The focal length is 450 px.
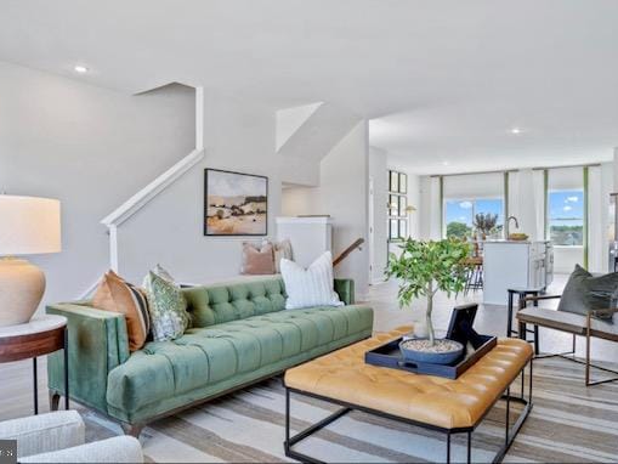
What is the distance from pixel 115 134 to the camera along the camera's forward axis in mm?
5302

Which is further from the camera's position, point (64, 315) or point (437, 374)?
point (64, 315)

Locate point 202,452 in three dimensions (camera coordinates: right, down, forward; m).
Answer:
(-0.45, 0.94, 1.92)

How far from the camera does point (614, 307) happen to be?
3030 millimetres

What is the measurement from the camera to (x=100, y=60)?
14.2ft

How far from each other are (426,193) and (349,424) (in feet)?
35.3

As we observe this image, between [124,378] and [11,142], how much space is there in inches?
136

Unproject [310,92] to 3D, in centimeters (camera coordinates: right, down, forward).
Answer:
(2, -165, 529)

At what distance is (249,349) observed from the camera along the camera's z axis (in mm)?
2568

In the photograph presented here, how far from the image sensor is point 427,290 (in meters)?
1.85

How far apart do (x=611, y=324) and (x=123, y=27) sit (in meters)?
4.29

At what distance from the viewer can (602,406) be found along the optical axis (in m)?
2.42

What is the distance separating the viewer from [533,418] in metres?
2.22

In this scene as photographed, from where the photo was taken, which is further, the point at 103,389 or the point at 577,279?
the point at 577,279

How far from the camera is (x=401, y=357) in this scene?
6.43ft

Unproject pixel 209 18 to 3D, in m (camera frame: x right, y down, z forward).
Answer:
(-0.75, -1.62, 3.44)

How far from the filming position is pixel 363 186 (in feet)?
21.1

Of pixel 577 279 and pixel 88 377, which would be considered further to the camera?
pixel 577 279

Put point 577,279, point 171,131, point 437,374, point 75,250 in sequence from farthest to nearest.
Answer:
point 171,131
point 75,250
point 577,279
point 437,374

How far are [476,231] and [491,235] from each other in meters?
1.00

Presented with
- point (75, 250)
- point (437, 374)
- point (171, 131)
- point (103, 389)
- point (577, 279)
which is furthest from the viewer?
point (171, 131)

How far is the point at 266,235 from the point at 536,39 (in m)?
3.81

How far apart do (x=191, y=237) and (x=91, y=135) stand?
155 centimetres
